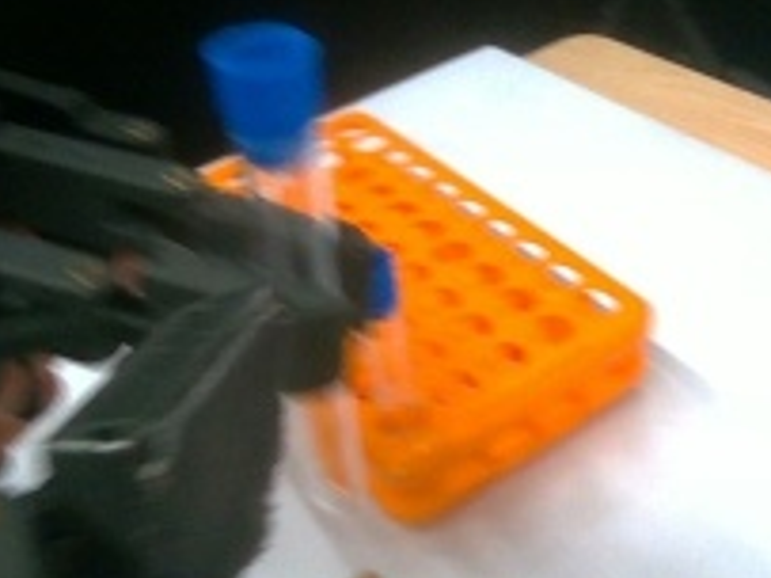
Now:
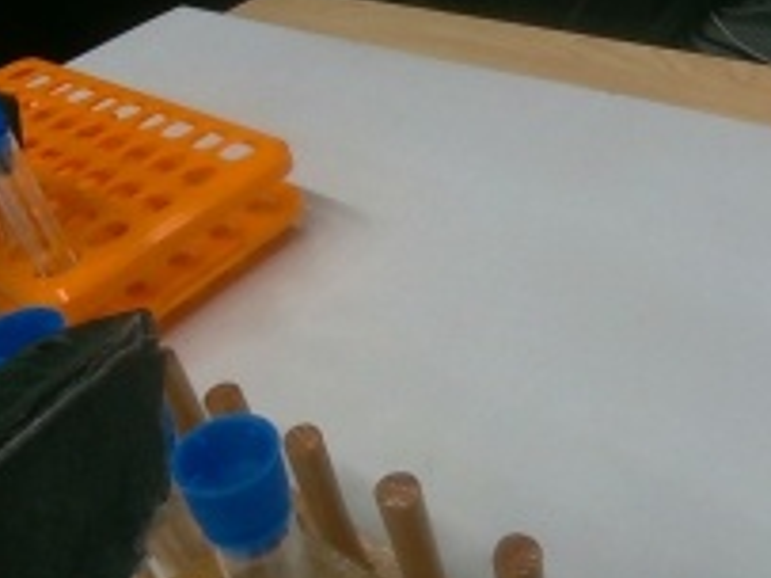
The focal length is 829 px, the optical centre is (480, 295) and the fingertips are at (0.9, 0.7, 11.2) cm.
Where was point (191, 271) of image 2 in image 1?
[529, 435]
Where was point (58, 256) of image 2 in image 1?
[406, 403]
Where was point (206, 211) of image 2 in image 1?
[564, 374]
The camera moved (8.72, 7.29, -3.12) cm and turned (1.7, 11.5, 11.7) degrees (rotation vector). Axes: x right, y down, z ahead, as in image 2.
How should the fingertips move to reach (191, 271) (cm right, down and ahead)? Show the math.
In image 1: (529, 435)
Lens distortion: small
With the camera's turn undone = (529, 435) rotated by (-1.7, -11.5, -11.7) degrees = (393, 465)
Disparity in x = 393 - 191 = 202 px
Pixels from centre = 393 - 480 = -87 px
Depth = (focal length · move right - pixels from centre · move ahead) / disparity = (829 · 8.72 - (-87) · (-3.12)) / 202 = (7228.88 - 271.44) / 202 = 6957.44 / 202 = 34.4 cm
Right of the camera = (x - centre x) · depth / focal length = (191 - 480) · 34.4 / 829 = -12.0 cm
Down from the camera = (y - centre y) · depth / focal length = (271 - 295) · 34.4 / 829 = -1.0 cm
Offset = (right, down, depth) - fingertips = (-12.0, -1.0, 34.4) - (0.9, 0.7, 11.2) = (-12.9, -1.7, 23.2) cm
If I closed now, would that point be between the fingertips? no
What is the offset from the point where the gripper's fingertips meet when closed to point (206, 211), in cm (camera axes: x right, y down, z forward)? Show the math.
In image 1: (564, 374)
Lens distortion: small
With the camera's turn undone = (564, 374) rotated by (-1.7, -11.5, -11.7) degrees = (415, 397)
Disparity in x = 415 - 206 = 209 px
Pixels from centre = 415 - 480 = -65 px
Depth = (focal length · move right - pixels from centre · move ahead) / disparity = (829 · 8.72 - (-65) · (-3.12)) / 209 = (7228.88 - 202.8) / 209 = 7026.08 / 209 = 33.6 cm
Right of the camera = (x - centre x) · depth / focal length = (206 - 480) · 33.6 / 829 = -11.1 cm
Down from the camera = (y - centre y) · depth / focal length = (211 - 295) · 33.6 / 829 = -3.4 cm
Offset = (right, down, depth) - fingertips = (-11.1, -3.4, 33.6) - (0.9, 0.7, 11.2) = (-12.0, -4.1, 22.4) cm
If I closed now, would that point be between the fingertips? no
